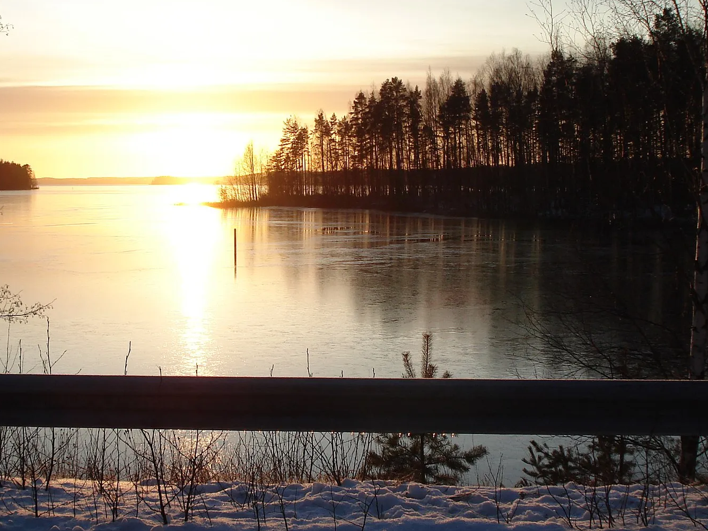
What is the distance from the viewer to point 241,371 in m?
17.3

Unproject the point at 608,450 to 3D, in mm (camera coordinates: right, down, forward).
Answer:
(2265, 1661, 7081)

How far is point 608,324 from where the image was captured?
22.9 m

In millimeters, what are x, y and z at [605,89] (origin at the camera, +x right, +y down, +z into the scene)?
(2907, -2040, 9214)

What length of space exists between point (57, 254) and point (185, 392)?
44615mm

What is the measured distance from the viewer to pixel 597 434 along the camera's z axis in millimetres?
4666

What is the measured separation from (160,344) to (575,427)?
17.4 m

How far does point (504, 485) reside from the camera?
895cm

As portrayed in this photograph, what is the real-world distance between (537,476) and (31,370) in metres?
10.6

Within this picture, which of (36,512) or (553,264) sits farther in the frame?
(553,264)

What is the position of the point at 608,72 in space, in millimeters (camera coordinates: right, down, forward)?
(2963, -2256, 9298)

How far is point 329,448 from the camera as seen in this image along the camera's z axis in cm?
1028

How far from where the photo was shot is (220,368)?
17636mm

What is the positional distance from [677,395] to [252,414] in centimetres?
241

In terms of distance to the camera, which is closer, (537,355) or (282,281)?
(537,355)

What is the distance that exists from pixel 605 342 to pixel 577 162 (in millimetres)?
10037

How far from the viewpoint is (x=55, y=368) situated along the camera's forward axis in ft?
54.5

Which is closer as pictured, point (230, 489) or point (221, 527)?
point (221, 527)

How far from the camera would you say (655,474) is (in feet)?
24.0

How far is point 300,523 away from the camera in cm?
457

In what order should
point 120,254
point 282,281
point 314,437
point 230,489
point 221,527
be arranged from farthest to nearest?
1. point 120,254
2. point 282,281
3. point 314,437
4. point 230,489
5. point 221,527

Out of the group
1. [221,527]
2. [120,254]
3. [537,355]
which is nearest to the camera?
[221,527]

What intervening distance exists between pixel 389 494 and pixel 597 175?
5.68 meters
